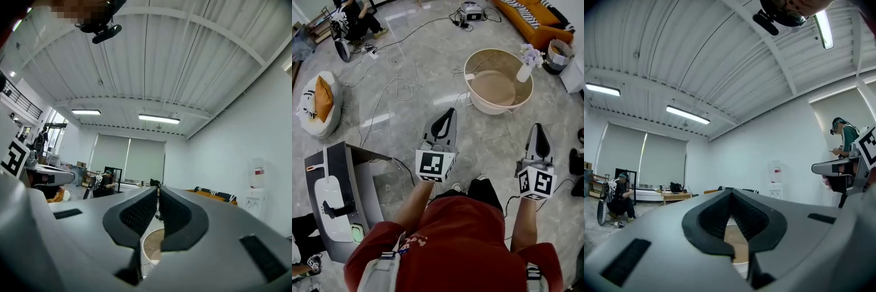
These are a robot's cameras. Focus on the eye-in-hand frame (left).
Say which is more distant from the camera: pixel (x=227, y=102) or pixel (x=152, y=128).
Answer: pixel (x=152, y=128)
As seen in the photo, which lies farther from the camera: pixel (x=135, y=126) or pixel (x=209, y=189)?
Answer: pixel (x=135, y=126)
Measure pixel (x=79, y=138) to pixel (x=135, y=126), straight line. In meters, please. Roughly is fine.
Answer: approximately 3.2 m
